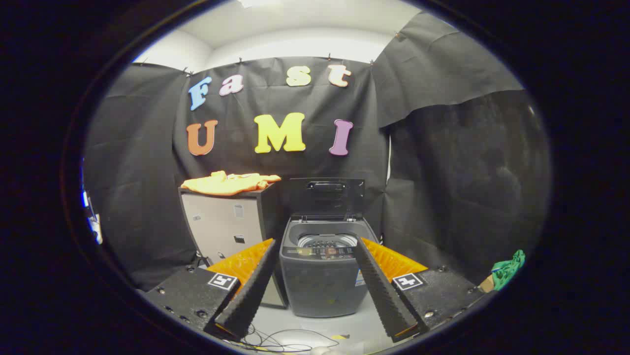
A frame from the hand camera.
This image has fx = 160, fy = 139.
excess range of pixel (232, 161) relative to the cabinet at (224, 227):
51.8 cm
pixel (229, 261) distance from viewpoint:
9.4 cm
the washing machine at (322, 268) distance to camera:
46.6 cm
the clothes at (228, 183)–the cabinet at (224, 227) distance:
18.6 cm
